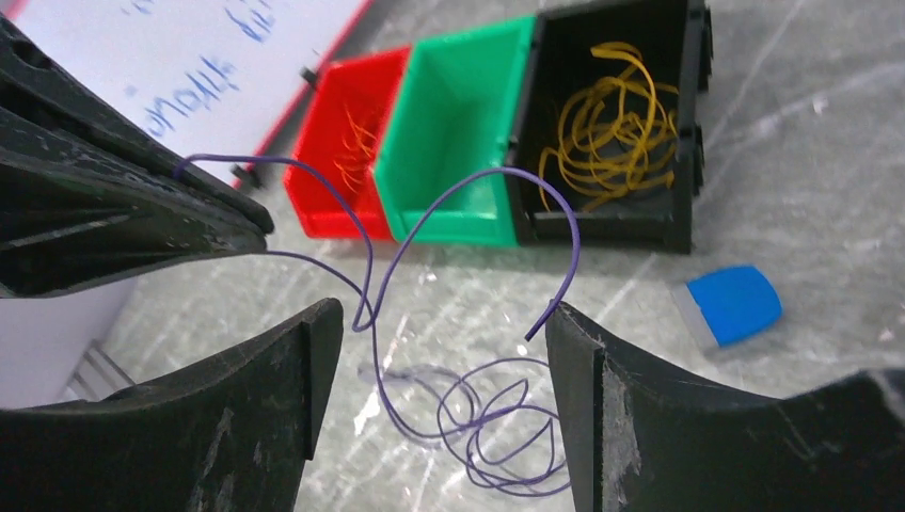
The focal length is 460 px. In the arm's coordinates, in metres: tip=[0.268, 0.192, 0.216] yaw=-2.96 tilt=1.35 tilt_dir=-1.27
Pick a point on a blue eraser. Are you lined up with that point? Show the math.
Blue eraser: at (730, 306)
Where the gripper would land if it went straight down: (600, 399)
Error right in the image ≈ 0.089 m
Error up in the image ≈ 0.044 m
Image right, in the arm's axes = (cos(yaw), sin(yaw)) = (cos(-2.96), sin(-2.96)) = (-0.984, -0.181)
Image up, in the arm's axes = (-sin(yaw), cos(yaw)) = (0.181, -0.984)
Move = error right × image right + error up × image up = 0.089 × (-0.984, -0.181) + 0.044 × (0.181, -0.984) = (-0.080, -0.059) m
Goal = tip + move = (0.268, 0.192) + (-0.080, -0.059) = (0.188, 0.133) m
Length of the move = √((-0.080)² + (-0.059)²) = 0.099 m
Lined up (within 0.02 m)? 0.099 ≥ 0.02, so no
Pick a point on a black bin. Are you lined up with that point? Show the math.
Black bin: at (661, 26)
Where the gripper would land if it went straight down: (600, 399)
Error right in the image ≈ 0.092 m
Error up in the image ≈ 0.251 m
Image right, in the arm's axes = (cos(yaw), sin(yaw)) = (cos(-2.96), sin(-2.96)) = (-0.984, -0.181)
Image up, in the arm's axes = (-sin(yaw), cos(yaw)) = (0.181, -0.984)
Move = error right × image right + error up × image up = 0.092 × (-0.984, -0.181) + 0.251 × (0.181, -0.984) = (-0.045, -0.264) m
Goal = tip + move = (0.268, 0.192) + (-0.045, -0.264) = (0.223, -0.072) m
Length of the move = √((-0.045)² + (-0.264)²) = 0.268 m
Lined up (within 0.02 m)? 0.268 ≥ 0.02, so no
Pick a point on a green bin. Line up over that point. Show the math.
Green bin: at (450, 125)
Where the gripper would land if it went straight down: (600, 399)
Error right in the image ≈ -0.110 m
Error up in the image ≈ 0.270 m
Image right, in the arm's axes = (cos(yaw), sin(yaw)) = (cos(-2.96), sin(-2.96)) = (-0.984, -0.181)
Image up, in the arm's axes = (-sin(yaw), cos(yaw)) = (0.181, -0.984)
Move = error right × image right + error up × image up = -0.110 × (-0.984, -0.181) + 0.270 × (0.181, -0.984) = (0.157, -0.246) m
Goal = tip + move = (0.268, 0.192) + (0.157, -0.246) = (0.425, -0.054) m
Length of the move = √(0.157² + (-0.246)²) = 0.292 m
Lined up before moving (within 0.02 m)? 0.292 ≥ 0.02, so no
